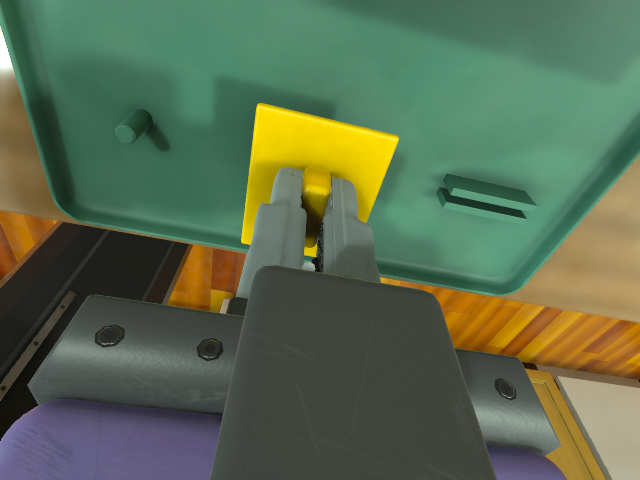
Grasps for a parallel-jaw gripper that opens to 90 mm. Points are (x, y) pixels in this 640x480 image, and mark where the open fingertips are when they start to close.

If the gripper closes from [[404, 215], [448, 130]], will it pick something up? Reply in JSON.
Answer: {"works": false, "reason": "misses"}

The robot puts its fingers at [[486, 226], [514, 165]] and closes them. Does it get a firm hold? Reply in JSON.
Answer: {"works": true}

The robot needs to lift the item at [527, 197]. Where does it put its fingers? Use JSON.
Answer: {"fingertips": [[467, 220], [500, 167]]}

